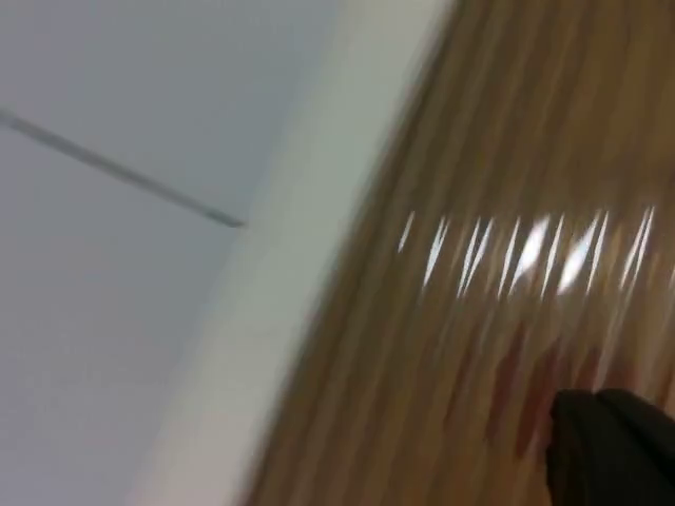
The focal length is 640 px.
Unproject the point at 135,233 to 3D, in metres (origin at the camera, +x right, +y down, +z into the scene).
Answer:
(-0.113, -0.017, 0.358)

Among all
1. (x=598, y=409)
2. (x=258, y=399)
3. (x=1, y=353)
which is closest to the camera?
(x=598, y=409)

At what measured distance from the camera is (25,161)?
1.018ft

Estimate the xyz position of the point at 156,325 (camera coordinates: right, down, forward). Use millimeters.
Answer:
(-108, 35, 379)

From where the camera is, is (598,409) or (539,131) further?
(539,131)

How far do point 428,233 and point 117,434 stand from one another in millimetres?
221

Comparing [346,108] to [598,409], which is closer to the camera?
[598,409]

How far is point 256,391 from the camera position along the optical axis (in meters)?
0.445

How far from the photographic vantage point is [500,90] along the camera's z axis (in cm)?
41.8

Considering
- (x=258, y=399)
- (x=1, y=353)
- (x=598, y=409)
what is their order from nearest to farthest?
(x=598, y=409) < (x=1, y=353) < (x=258, y=399)

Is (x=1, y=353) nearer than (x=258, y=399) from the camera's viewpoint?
Yes

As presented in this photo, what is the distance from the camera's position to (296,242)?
439 mm

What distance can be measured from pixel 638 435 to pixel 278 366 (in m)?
0.369

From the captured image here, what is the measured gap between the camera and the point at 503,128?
40.9 cm

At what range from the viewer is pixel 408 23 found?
1.538 feet

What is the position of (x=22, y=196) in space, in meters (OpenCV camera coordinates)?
(-0.153, -0.033, 0.313)

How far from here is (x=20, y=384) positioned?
13.06 inches

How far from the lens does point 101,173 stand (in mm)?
338

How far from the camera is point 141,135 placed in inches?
13.78

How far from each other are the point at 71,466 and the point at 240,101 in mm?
230

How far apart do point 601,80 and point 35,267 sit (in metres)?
0.325

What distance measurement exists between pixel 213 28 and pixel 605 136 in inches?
8.93

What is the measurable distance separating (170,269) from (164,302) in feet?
0.065
